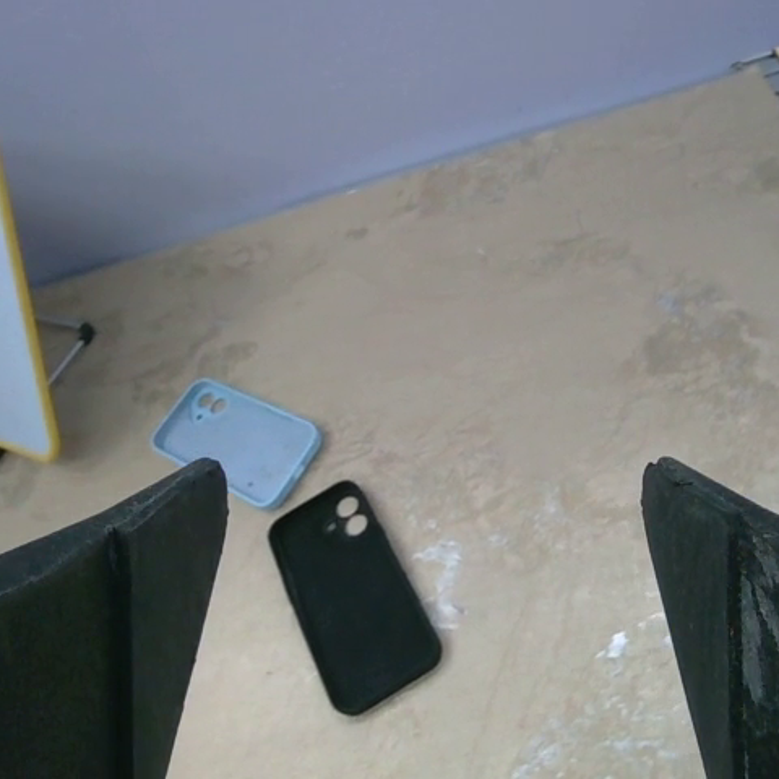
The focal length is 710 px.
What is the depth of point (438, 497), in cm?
49.2
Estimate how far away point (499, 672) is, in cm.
41.5
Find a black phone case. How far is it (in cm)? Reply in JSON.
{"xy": [359, 609], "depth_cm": 46.0}
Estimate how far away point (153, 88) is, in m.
0.650
